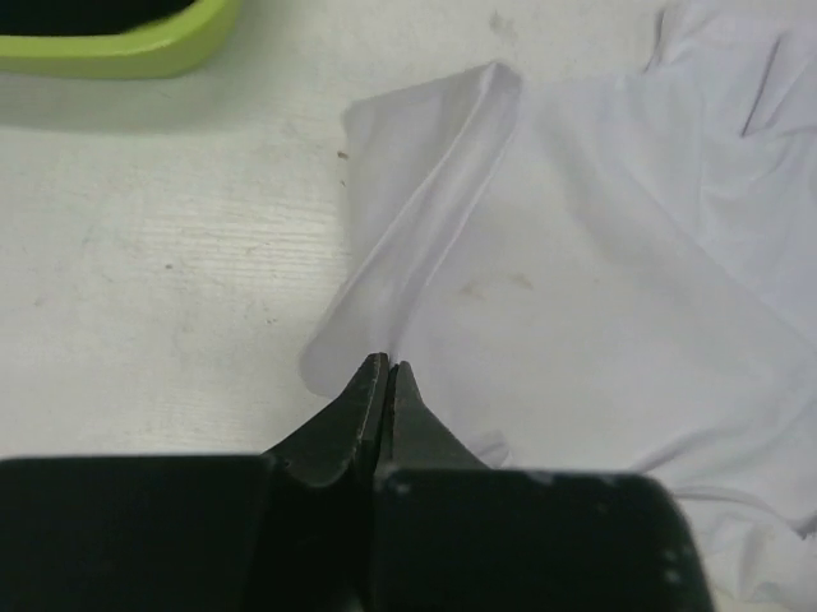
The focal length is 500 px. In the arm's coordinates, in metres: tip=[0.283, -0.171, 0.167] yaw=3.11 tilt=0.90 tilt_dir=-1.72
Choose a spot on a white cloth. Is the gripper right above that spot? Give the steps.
White cloth: pixel (585, 255)
Spot straight below the gripper: (362, 340)
Error right in the image ~ 0.143 m
Error up in the image ~ 0.056 m
Image right, in the arm's axes = (cos(yaw), sin(yaw)) = (cos(3.11), sin(3.11)) = (-1.000, 0.032)
Image up, in the arm's axes = (-sin(yaw), cos(yaw)) = (-0.032, -1.000)
Move = error right * image right + error up * image up = 0.143 * (-1.000, 0.032) + 0.056 * (-0.032, -1.000) = (-0.145, -0.051) m
New position = tip + move = (0.283, -0.171) + (-0.145, -0.051) = (0.138, -0.222) m
Length of the move = sqrt((-0.145)**2 + (-0.051)**2) = 0.154 m
Lined up (within 0.02 m)? 0.154 >= 0.02, so no
